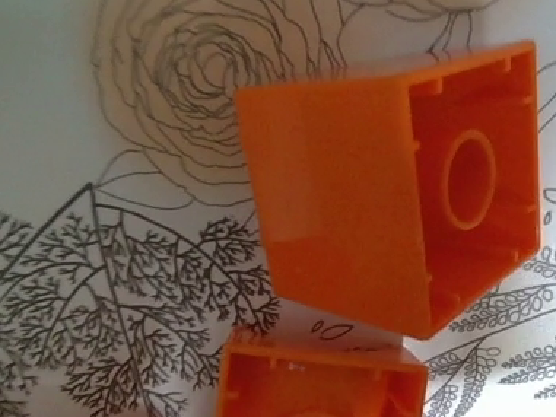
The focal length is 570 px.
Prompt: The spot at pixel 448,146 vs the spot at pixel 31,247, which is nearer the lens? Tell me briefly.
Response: The spot at pixel 448,146, by the look of it.

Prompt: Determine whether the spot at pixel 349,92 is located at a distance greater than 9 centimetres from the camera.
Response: no

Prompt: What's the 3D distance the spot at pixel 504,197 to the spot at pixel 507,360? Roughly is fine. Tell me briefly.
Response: Straight line: 4 centimetres.

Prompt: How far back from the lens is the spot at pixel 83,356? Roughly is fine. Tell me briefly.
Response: Close to 11 centimetres.

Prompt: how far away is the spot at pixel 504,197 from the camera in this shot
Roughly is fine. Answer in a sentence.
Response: That's 8 centimetres.

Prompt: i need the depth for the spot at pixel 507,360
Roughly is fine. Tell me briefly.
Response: Somewhere near 10 centimetres.

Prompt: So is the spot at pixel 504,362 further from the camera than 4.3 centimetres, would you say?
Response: yes

